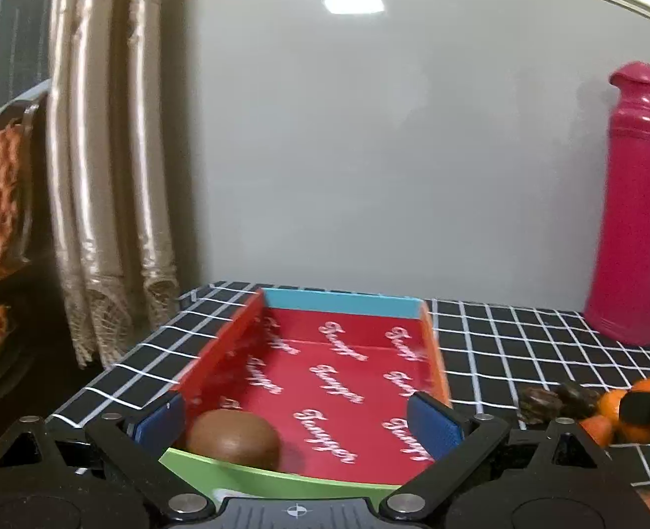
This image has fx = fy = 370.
From the camera, how far is point (228,264)?
(A) 24.7 inches
(B) 3.3 inches
(C) 12.6 inches
(D) 6.4 inches
=> A
Distance of point (480,138) from camera < 9 inches?
(A) No
(B) Yes
=> A
What distance is point (102,68) from the camera at?
(A) 8.3 inches
(B) 4.0 inches
(C) 17.4 inches
(D) 36.3 inches
=> C
Could you estimate how far point (379,32) is from the camera?
(A) 18.6 inches
(B) 28.2 inches
=> A
Work out how far point (15,253) is from the camera's viewpoint.
(A) 20.1 inches
(B) 10.1 inches
=> A
Compute the depth of point (556,50) in camera coordinates.
(A) 16.1 inches
(B) 10.5 inches
(C) 37.6 inches
(D) 24.6 inches
=> A
Quick one: depth of point (585,283)?
(A) 11.3 inches
(B) 6.7 inches
(C) 18.9 inches
=> C
how far apart point (585,283) and point (228,264)
(A) 23.5 inches
(B) 13.3 inches
(C) 41.7 inches
(D) 7.5 inches
=> A
